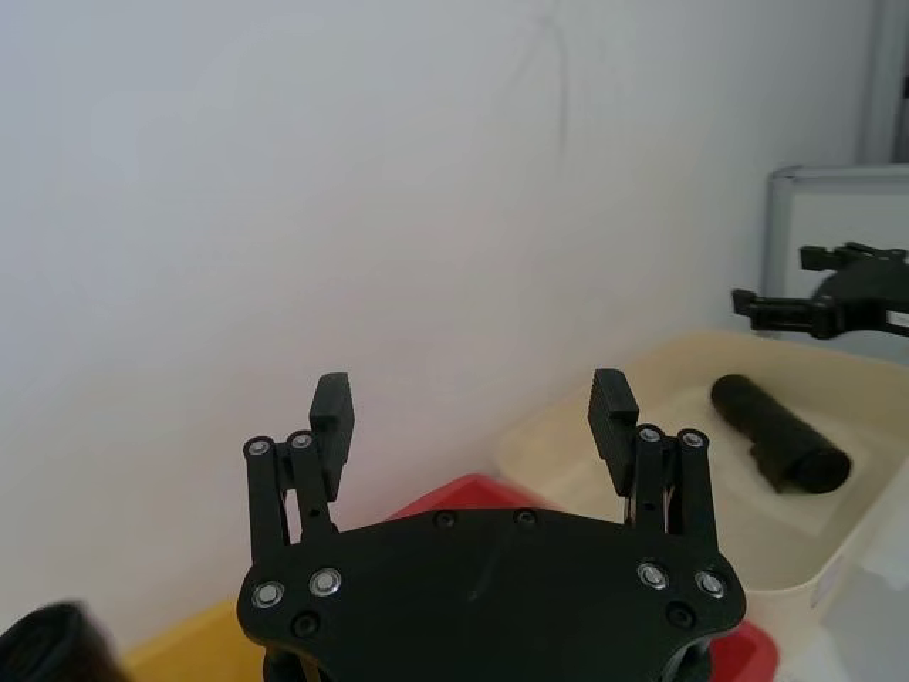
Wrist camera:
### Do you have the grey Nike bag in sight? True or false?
false

### The cream tub at (668, 372) — depth? Reply in plain English.
The z-distance from the camera to the cream tub at (668, 372) is 704 mm.

